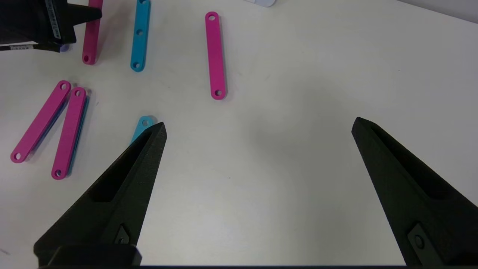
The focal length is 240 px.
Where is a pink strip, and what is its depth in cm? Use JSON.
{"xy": [57, 98], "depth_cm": 34.0}
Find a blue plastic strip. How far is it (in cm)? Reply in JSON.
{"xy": [143, 19], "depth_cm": 35.6}
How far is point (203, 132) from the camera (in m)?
0.335
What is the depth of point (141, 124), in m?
0.331
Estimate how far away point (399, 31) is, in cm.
34.9
